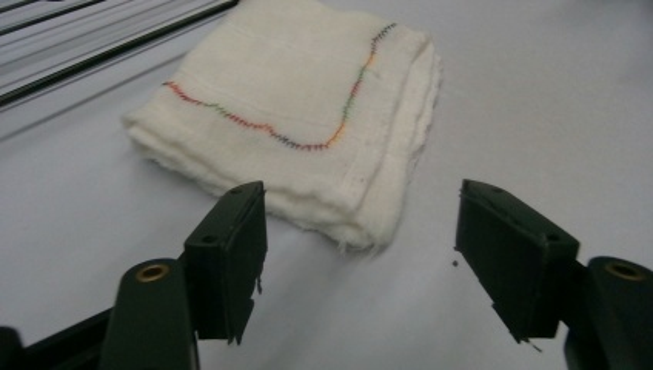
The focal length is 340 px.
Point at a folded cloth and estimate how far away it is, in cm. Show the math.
Pixel: (293, 122)
Edges: (177, 71), (421, 154)
Size in the image = √((421 - 177)² + (154 - 71)²) = 258 px
True size ≈ 13.6 cm
Distance from the camera = focal length · true size / size in the image = 340 · 13.6 / 258 = 17.9 cm
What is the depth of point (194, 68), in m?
0.176
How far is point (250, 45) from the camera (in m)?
0.192
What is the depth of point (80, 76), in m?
0.195
